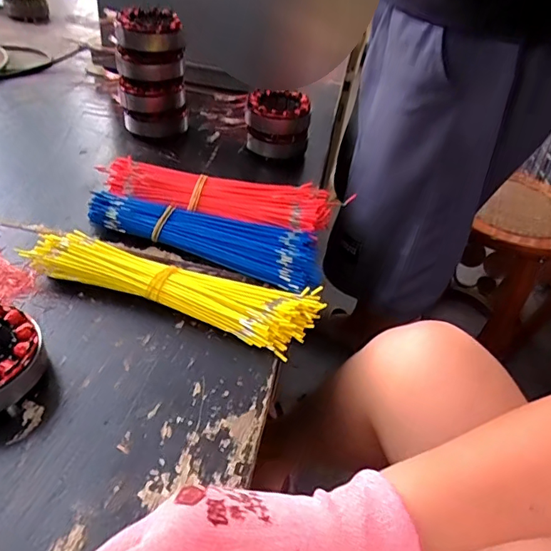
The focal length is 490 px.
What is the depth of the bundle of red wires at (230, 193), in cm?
56.7
